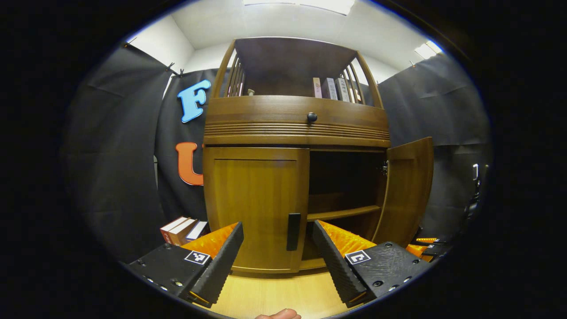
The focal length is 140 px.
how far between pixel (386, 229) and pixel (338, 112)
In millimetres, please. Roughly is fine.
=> About 443 millimeters
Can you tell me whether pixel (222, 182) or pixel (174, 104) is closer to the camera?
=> Pixel (222, 182)
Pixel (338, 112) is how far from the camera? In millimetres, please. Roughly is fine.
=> About 343 millimeters
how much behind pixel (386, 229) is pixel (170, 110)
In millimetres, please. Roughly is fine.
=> About 332 millimeters
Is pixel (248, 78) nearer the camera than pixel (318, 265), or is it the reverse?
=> Pixel (318, 265)
